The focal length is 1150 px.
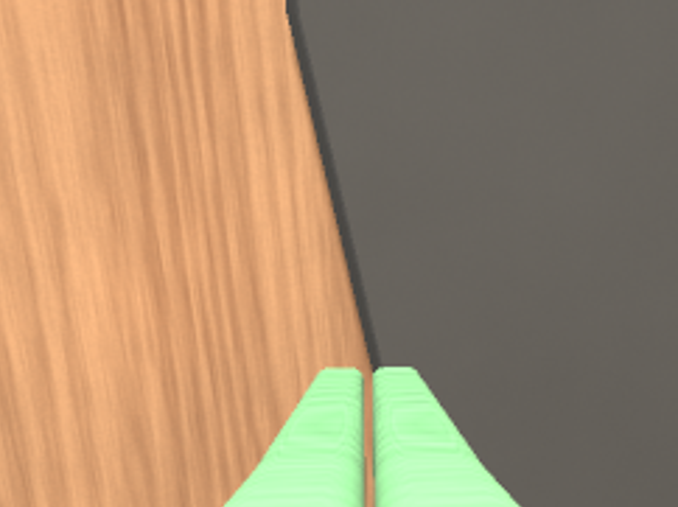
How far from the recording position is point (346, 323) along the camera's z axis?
8.00 inches

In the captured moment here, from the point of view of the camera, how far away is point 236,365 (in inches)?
8.09

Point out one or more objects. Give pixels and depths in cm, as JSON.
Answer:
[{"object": "phone", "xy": [564, 217], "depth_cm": 18.8}]

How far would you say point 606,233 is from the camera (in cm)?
19.0

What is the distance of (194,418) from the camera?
0.687 feet

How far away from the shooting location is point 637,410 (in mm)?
203
